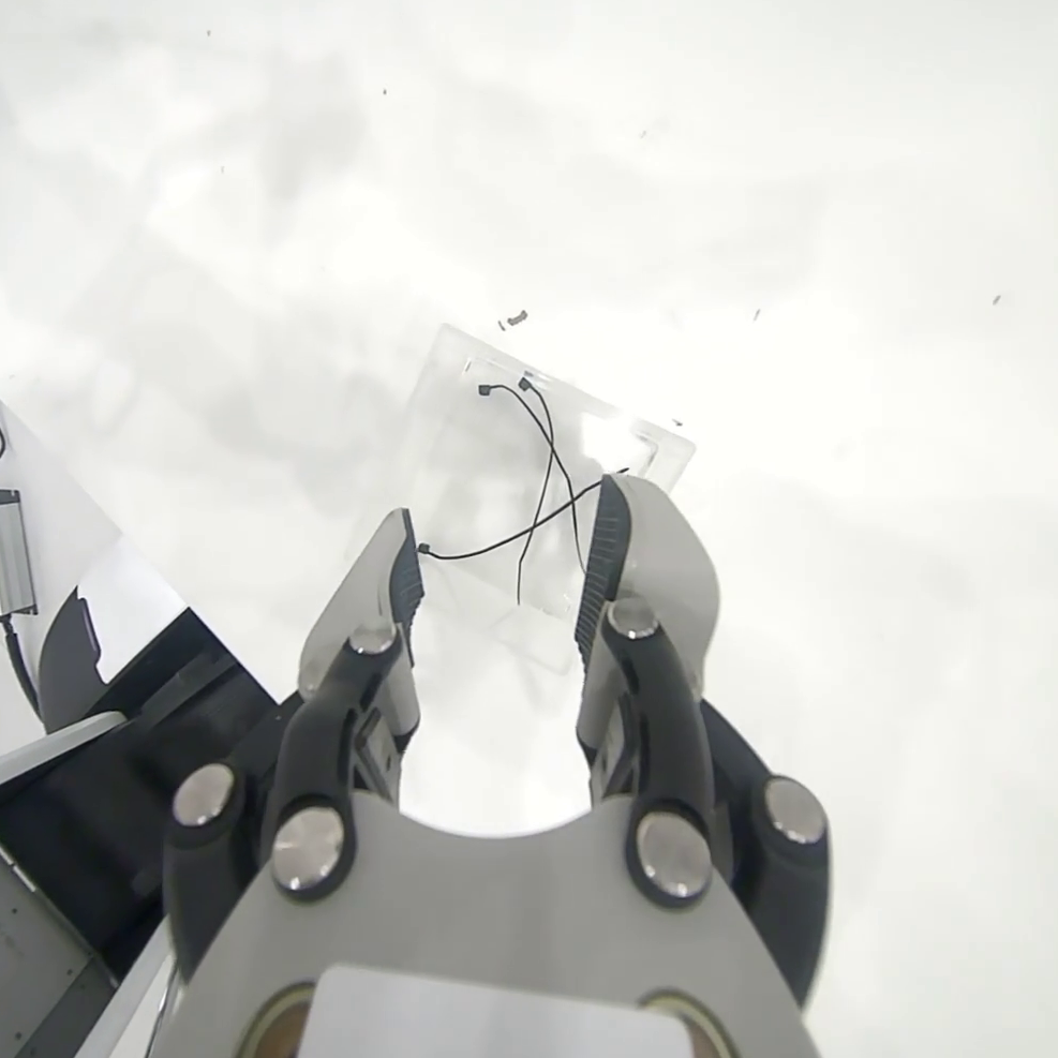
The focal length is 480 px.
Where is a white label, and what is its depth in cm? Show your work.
Location: (389, 1041)
Edge pixels: (303, 1039), (688, 1039)
Size in the image = 688 - 303 = 385 px
Physical size ≈ 3.5 cm
Distance = focal length × physical size / size in the image = 480 × 3.5 / 385 = 4.4 cm
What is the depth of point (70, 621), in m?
0.67
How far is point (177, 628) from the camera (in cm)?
61.9
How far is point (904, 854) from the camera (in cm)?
20.3
